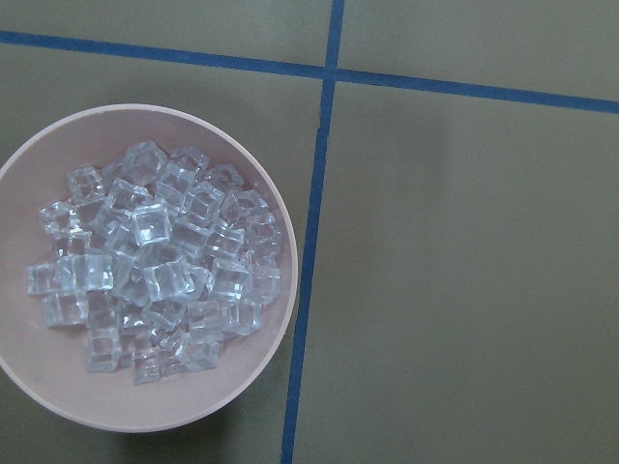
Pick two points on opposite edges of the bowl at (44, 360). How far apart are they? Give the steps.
Physical size ≈ 19.9 cm
Opposite edges: (148, 105), (148, 430)
Size in the image = 430 − 105 = 325 px
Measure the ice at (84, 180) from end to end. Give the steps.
Physical size ≈ 2.4 cm
Opposite edges: (81, 168), (90, 201)
Size in the image = √((90 − 81)² + (201 − 168)²) = 34 px
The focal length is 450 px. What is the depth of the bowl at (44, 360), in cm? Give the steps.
Depth = focal length × physical size / size in the image = 450 × 19.9 / 325 = 27.6 cm
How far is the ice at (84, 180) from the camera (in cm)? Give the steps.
Depth = focal length × physical size / size in the image = 450 × 2.4 / 34 = 31.8 cm
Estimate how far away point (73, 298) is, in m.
0.32
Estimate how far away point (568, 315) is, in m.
0.38
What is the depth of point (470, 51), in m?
0.37
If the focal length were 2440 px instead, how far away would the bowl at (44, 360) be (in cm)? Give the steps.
Depth = focal length × physical size / size in the image = 2440 × 19.9 / 325 = 149.4 cm
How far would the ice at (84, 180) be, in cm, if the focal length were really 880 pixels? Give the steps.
Depth = focal length × physical size / size in the image = 880 × 2.4 / 34 = 62.1 cm
